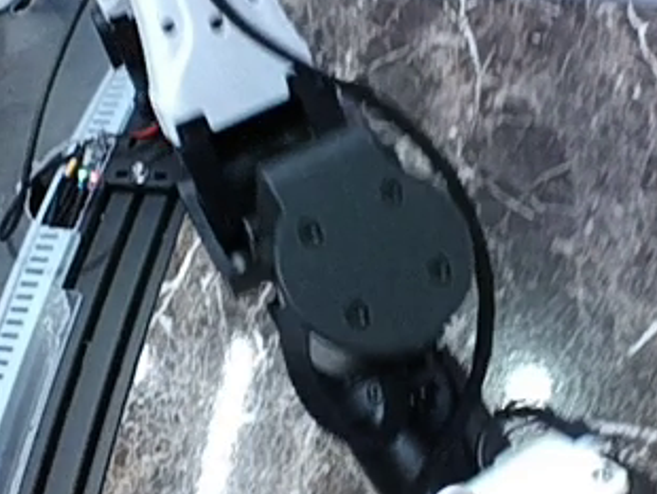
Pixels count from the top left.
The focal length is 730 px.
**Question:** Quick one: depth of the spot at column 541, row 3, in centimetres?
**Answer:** That's 63.2 centimetres.

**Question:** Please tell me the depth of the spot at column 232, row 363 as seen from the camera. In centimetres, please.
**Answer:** It's 46.8 centimetres away.

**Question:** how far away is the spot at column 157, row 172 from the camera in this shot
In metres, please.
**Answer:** 0.560 metres, roughly.

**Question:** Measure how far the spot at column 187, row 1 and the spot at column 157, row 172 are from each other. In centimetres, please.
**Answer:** approx 31.0 centimetres

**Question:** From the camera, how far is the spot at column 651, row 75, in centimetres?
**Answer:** The camera is 56.4 centimetres from the spot at column 651, row 75.

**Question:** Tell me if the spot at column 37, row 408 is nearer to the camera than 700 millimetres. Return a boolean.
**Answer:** True

